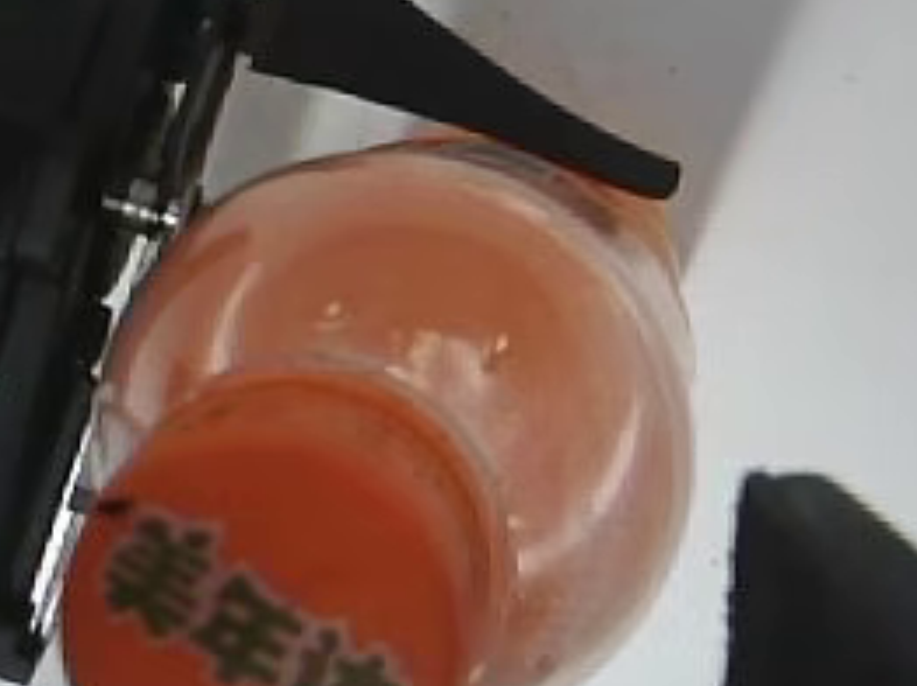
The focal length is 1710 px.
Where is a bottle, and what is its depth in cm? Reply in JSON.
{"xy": [390, 439], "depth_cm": 11.7}
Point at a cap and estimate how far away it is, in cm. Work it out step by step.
Location: (288, 565)
Edges: (88, 525), (470, 664)
Size in the image = sqrt((470 - 88)**2 + (664 - 525)**2) = 407 px
Actual size ~ 2.8 cm
Distance = focal length * actual size / size in the image = 1710 * 2.8 / 407 = 11.8 cm
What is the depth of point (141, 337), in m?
0.170
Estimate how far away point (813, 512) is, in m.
0.110
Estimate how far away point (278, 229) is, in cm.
16.3
